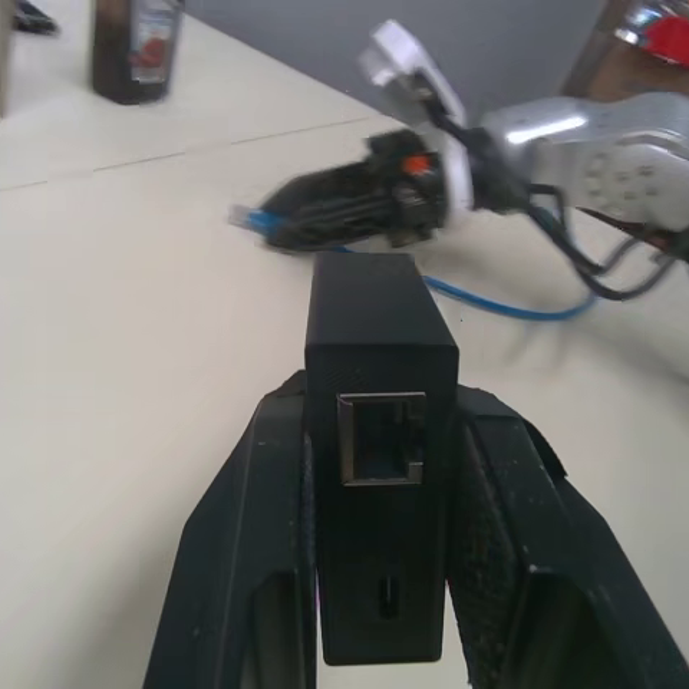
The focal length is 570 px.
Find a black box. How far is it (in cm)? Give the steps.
Pixel: (379, 432)
Edges: (313, 459), (451, 459)
Size in the image = 451 − 313 = 138 px
Real size ≈ 1.8 cm
Distance from the camera = focal length × real size / size in the image = 570 × 1.8 / 138 = 7.4 cm
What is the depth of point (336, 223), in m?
0.322
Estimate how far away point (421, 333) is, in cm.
7.5
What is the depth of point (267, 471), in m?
0.069
